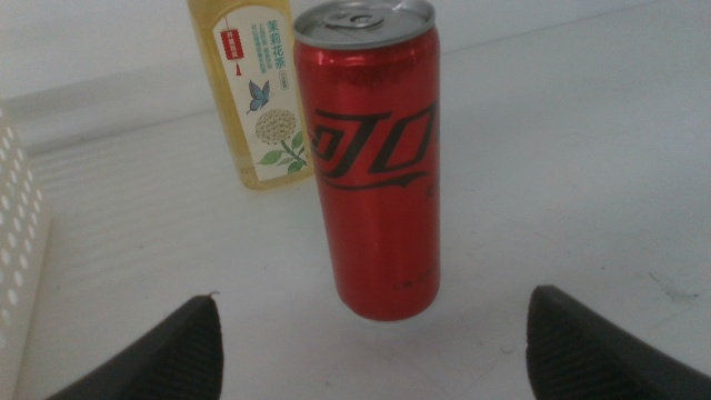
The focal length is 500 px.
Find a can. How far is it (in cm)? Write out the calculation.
Pixel: (378, 157)
Edges: (313, 160), (438, 160)
Size in the image = 438 − 313 = 125 px
Actual size ≈ 5.2 cm
Depth = focal length × actual size ÷ size in the image = 500 × 5.2 ÷ 125 = 20.8 cm
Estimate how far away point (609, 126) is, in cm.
39.5
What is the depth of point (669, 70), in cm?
46.0
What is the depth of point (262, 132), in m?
0.341
